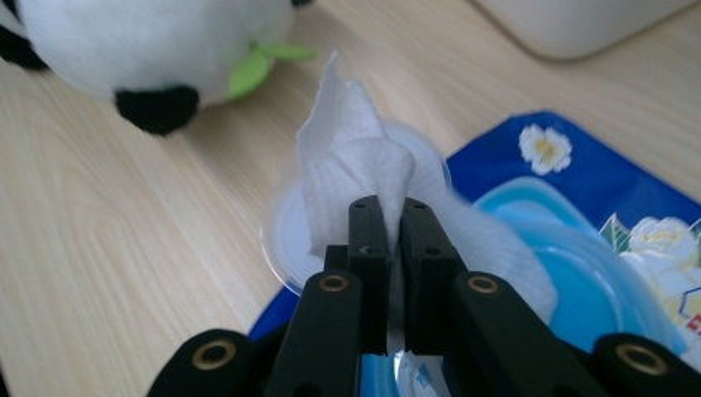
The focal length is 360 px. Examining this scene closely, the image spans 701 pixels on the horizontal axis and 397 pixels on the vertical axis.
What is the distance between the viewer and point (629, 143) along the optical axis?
202 millimetres

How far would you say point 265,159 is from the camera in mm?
217

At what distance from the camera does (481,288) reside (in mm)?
71

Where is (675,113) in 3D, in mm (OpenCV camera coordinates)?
(189, -50, 208)

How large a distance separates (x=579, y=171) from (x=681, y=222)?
3.6 centimetres

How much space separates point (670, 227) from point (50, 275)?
291 millimetres

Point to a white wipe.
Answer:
[348, 141]

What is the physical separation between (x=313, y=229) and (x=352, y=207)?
3.1 cm

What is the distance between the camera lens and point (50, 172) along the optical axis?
0.744ft

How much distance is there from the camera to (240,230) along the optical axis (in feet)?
0.655

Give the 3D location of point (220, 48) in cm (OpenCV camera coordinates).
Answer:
(-6.0, -7.0, 16.7)

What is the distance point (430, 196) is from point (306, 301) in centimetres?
8.7

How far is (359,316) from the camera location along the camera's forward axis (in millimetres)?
63

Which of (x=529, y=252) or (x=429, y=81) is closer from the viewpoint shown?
(x=529, y=252)

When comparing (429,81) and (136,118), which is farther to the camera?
(429,81)

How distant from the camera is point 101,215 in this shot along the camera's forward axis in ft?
0.694

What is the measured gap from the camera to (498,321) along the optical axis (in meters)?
0.061
